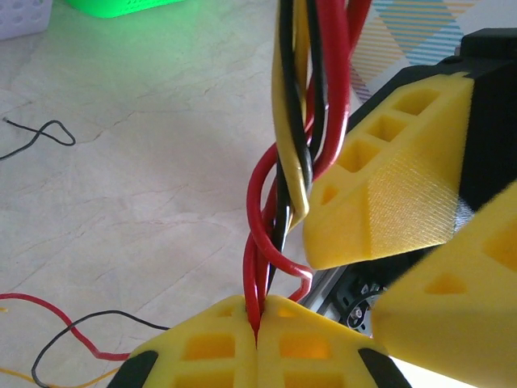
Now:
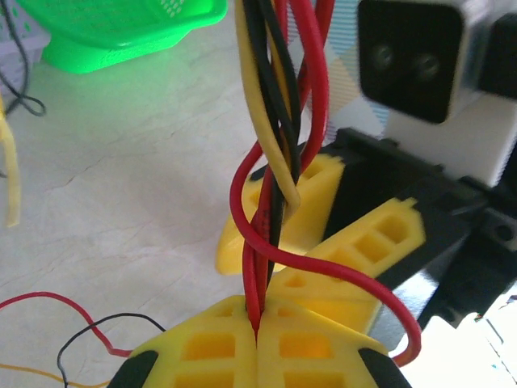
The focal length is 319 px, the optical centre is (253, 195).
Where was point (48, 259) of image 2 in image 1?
[76, 221]
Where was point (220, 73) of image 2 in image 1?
[254, 29]
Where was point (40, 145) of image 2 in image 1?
[64, 94]
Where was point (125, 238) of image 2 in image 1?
[160, 202]
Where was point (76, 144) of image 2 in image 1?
[103, 95]
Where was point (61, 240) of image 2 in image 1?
[91, 201]
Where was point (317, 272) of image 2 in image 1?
moved
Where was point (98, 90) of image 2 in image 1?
[125, 39]
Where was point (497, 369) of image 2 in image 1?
out of view
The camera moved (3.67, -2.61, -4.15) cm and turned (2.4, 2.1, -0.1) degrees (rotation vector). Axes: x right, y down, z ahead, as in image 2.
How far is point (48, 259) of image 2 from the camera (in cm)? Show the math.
In image 1: (76, 221)
Lens distortion: small
Corrected for the turn = (76, 221) rotated by (-2.4, -2.1, 0.1) degrees = (60, 235)
Disparity in y = 235 - 259 = -24 px
Pixels from centre = 235 - 195 = 40 px
Depth = (focal length * move down - pixels from centre * move ahead) / disparity = (319 * (-2.61) - 40 * (-4.15)) / (-24) = (-832.59 - (-166)) / (-24) = -666.59 / (-24) = 27.8 cm
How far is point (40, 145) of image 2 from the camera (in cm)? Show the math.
In image 1: (64, 94)
Lens distortion: small
Corrected for the turn = (64, 94) rotated by (-2.4, -2.1, 0.1) degrees = (51, 106)
Disparity in y = 106 - 145 = -39 px
Pixels from centre = 106 - 195 = -89 px
Depth = (focal length * move down - pixels from centre * move ahead) / disparity = (319 * (-2.61) - (-89) * (-4.15)) / (-39) = (-832.59 - 369.35) / (-39) = -1201.94 / (-39) = 30.8 cm
